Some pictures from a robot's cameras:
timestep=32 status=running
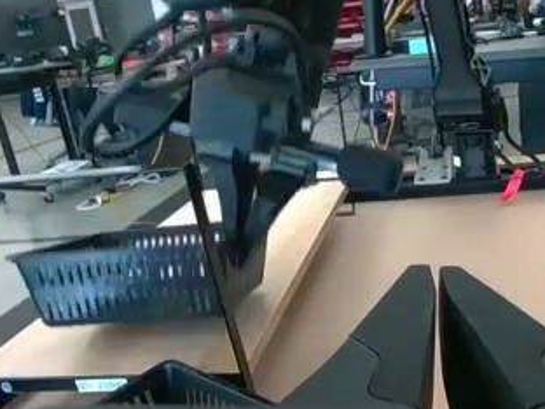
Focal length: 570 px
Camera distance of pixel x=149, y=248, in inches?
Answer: 15
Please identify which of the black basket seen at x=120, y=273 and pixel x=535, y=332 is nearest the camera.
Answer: pixel x=535, y=332
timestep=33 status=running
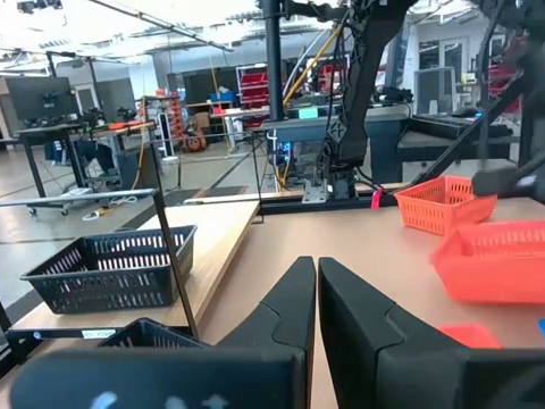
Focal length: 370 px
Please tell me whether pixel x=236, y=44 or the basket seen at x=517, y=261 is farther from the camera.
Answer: pixel x=236, y=44
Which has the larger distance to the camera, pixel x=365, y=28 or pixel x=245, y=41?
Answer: pixel x=245, y=41
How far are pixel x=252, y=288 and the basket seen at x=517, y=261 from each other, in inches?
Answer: 12
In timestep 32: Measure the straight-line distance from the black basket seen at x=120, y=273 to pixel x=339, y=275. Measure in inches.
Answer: 9
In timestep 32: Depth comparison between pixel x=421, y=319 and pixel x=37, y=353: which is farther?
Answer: pixel x=37, y=353
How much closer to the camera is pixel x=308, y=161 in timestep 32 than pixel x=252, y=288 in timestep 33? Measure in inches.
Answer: 6
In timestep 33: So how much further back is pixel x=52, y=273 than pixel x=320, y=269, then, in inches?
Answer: 14
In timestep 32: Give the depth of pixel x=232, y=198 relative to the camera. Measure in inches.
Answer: 15
